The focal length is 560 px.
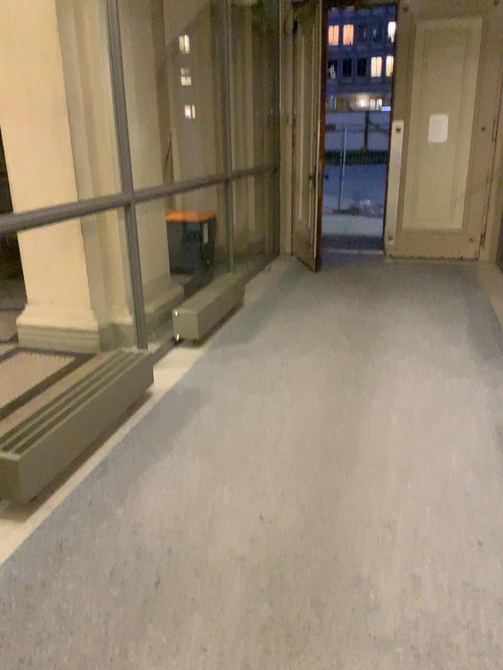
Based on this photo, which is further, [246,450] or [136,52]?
[136,52]

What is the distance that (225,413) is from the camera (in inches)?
127

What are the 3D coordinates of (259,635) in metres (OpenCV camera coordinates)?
(0.03, 0.98, 1.77)

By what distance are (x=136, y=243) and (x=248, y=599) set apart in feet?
9.75

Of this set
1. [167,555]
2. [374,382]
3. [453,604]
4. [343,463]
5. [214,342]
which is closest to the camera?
[453,604]

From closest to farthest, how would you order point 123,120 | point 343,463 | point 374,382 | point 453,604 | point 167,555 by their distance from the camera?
point 453,604 → point 167,555 → point 343,463 → point 374,382 → point 123,120

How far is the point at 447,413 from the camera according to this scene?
318 centimetres

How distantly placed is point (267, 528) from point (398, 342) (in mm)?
2422

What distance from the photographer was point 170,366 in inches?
152

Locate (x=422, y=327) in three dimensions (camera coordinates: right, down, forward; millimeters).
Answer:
(1432, -4, 4641)

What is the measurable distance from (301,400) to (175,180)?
2.41m

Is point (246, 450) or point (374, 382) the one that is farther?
point (374, 382)

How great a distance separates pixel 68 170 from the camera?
384 cm

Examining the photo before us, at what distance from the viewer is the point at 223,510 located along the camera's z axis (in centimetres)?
237

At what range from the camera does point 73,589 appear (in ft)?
6.43

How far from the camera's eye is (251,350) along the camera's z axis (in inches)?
166

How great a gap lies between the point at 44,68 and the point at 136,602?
10.8ft

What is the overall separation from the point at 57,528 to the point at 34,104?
9.30 feet

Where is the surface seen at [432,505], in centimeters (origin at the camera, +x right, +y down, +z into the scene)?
(78, 76, 238)

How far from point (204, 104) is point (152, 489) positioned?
3632 mm

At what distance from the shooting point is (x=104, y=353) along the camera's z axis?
13.7 ft

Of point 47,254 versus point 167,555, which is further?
point 47,254

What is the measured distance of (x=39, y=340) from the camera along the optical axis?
4211 mm
